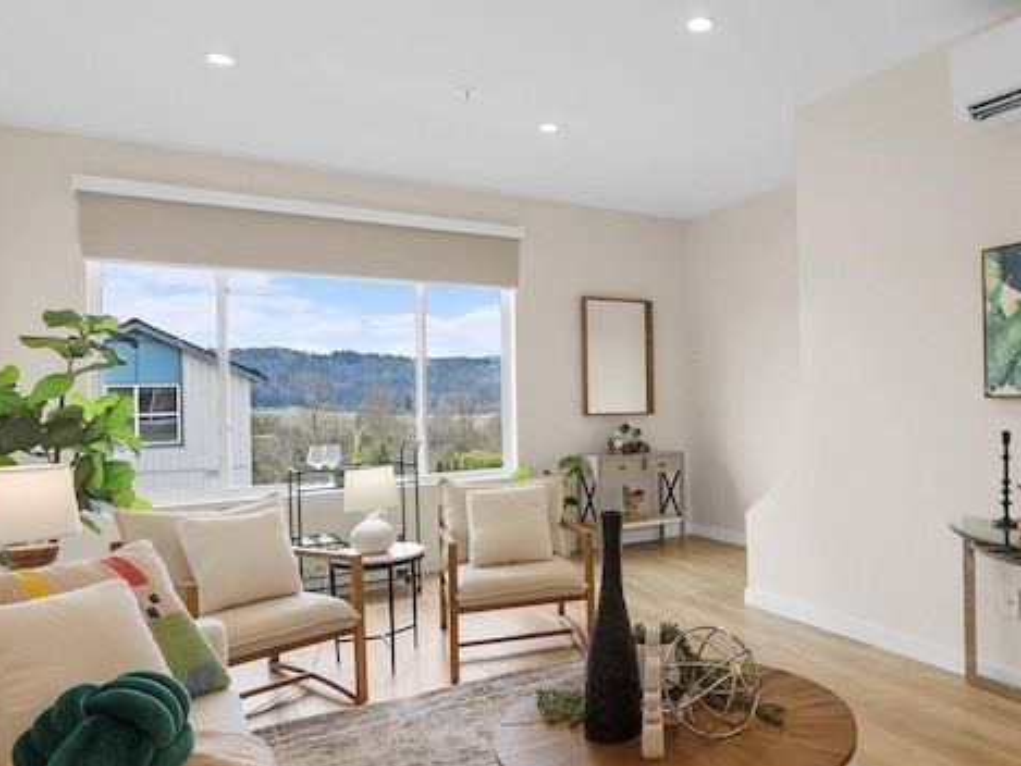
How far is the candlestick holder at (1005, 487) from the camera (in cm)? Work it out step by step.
Edge pixels: (1000, 431), (1006, 531)
Physical span ≈ 39.9 cm
Span in pixels = √((1006 − 1000)² + (531 − 431)²) = 100 px
Focal length ≈ 780 px
Distance from the camera = focal length × physical span ÷ span in pixels = 780 × 39.9 ÷ 100 = 311.2 cm
